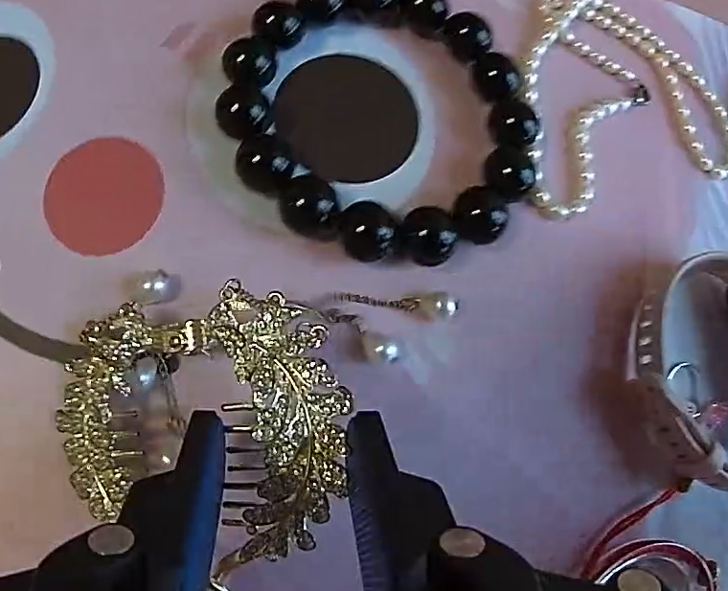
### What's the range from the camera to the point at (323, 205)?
13.9 cm

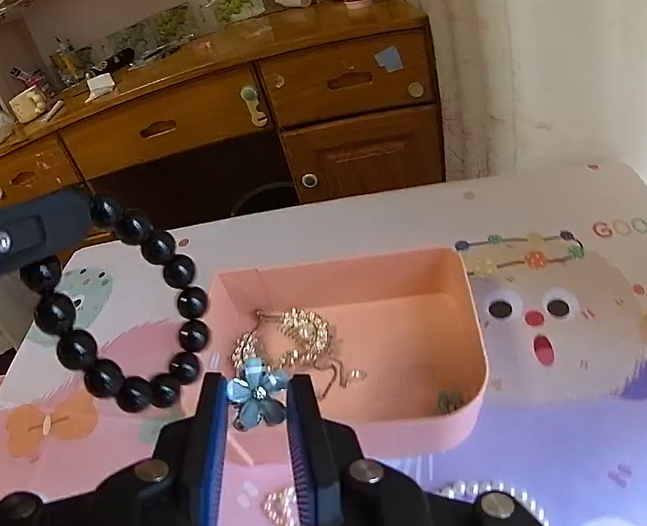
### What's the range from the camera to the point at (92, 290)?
41.7 cm

